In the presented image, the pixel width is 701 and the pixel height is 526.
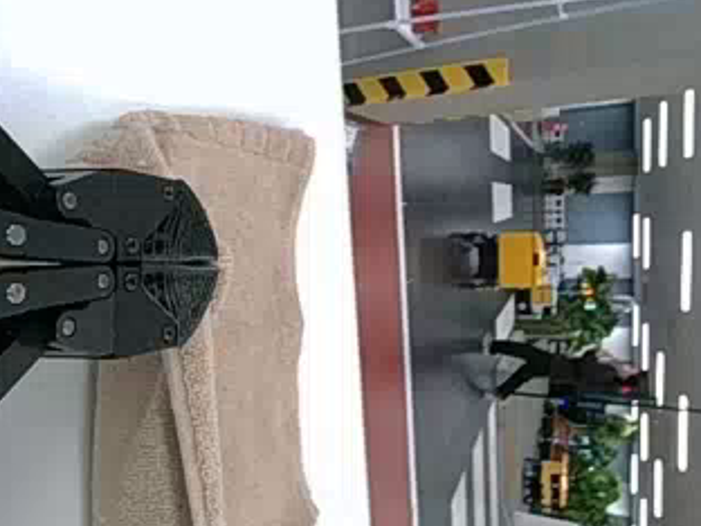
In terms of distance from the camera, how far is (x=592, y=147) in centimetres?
1261.0

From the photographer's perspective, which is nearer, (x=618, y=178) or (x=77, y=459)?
(x=77, y=459)

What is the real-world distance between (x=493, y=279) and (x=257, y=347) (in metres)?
4.600

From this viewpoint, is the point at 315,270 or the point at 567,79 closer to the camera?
the point at 315,270

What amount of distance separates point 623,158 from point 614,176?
527mm

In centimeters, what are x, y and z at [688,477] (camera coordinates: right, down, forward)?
(508.5, 323.4, 694.5)

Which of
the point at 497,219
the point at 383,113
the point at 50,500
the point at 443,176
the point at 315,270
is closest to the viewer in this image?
the point at 50,500

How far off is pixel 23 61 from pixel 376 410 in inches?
103.71

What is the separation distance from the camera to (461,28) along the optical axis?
1.886m

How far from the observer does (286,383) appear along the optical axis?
1.437ft

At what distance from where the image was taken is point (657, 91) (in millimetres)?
2188

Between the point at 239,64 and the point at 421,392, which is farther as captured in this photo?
the point at 421,392

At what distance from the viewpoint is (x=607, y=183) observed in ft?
39.531

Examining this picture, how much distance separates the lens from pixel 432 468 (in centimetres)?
370.7

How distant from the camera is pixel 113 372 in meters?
0.293

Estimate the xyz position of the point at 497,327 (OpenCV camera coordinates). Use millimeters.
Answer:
(2063, 897, 6692)

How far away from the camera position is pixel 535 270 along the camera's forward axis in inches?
176.35

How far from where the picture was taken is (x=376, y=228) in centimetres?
272.7

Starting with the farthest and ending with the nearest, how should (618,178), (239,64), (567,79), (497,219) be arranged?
1. (618,178)
2. (497,219)
3. (567,79)
4. (239,64)

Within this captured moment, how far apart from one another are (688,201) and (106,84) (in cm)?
871.6

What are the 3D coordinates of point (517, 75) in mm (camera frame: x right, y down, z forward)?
(663, -743, 1880)

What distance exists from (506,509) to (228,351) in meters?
7.777

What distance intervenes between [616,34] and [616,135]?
41.015ft
